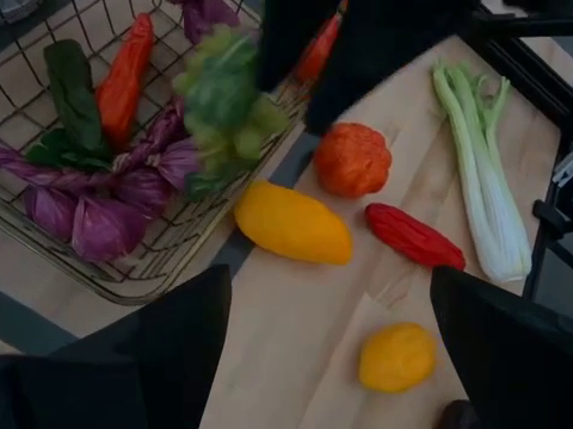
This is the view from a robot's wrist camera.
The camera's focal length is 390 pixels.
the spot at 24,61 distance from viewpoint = 33.9 centimeters.
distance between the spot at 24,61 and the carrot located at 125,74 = 9.4 centimeters.
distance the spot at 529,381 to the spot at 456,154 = 48.4 centimeters.
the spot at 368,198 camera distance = 42.9 centimeters.
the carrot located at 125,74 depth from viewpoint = 32.4 centimeters.
